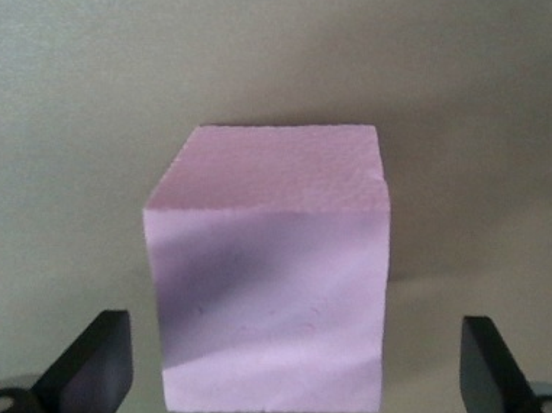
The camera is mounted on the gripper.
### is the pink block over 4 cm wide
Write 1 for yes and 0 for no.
1

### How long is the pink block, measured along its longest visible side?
8.0 cm

